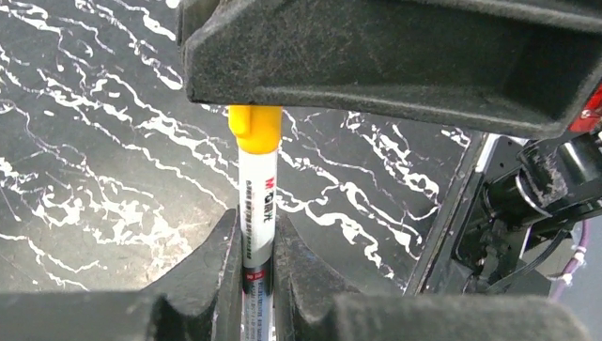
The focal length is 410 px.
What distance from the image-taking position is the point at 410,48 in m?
0.08

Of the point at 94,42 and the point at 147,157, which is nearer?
the point at 147,157

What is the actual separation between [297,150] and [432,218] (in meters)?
0.17

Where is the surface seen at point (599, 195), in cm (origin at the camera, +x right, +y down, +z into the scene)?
(26.2, 2.2, 37.9)

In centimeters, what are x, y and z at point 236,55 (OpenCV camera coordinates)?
(-1.2, -2.1, 7.2)

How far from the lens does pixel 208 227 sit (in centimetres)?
39.8

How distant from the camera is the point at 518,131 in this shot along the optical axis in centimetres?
8.9

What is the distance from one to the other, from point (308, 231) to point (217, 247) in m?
0.33

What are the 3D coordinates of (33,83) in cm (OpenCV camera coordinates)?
(-28.7, -9.4, 40.8)

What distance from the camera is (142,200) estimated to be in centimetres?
38.9

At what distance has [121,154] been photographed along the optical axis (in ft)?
1.32

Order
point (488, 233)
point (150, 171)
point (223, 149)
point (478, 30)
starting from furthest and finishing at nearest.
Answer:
1. point (488, 233)
2. point (223, 149)
3. point (150, 171)
4. point (478, 30)

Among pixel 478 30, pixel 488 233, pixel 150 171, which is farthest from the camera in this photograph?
pixel 488 233

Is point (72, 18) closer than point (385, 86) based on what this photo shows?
No

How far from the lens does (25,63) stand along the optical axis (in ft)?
1.36

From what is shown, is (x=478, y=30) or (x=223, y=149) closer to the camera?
(x=478, y=30)

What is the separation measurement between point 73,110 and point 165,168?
0.12m

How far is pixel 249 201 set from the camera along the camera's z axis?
109 millimetres

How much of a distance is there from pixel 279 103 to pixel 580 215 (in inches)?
16.38

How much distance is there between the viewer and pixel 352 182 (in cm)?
46.6

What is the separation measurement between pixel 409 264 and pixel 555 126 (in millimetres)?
375

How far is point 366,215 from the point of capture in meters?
0.45

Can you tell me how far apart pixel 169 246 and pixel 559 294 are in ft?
1.42
